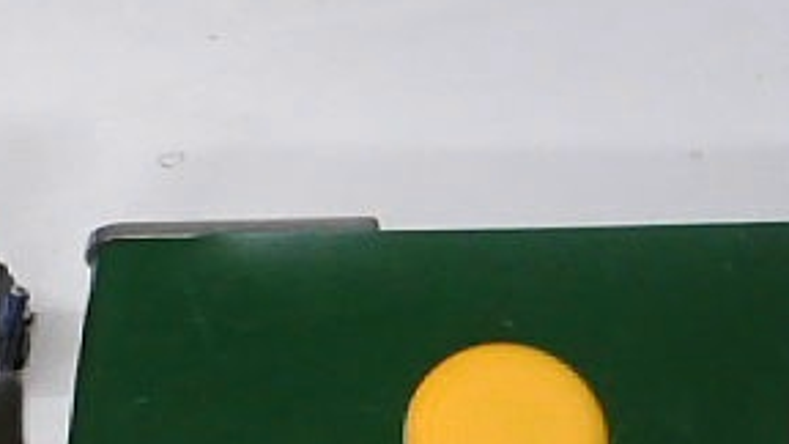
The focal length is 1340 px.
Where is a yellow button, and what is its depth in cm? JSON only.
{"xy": [502, 431], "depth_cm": 27.5}
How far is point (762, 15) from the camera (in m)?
0.492
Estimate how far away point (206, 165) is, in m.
0.458
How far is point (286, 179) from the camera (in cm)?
45.4
